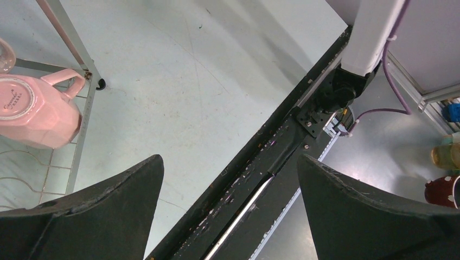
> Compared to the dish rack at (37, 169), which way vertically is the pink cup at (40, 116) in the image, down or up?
up
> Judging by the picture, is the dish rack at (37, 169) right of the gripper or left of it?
left
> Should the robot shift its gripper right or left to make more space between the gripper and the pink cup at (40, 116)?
right
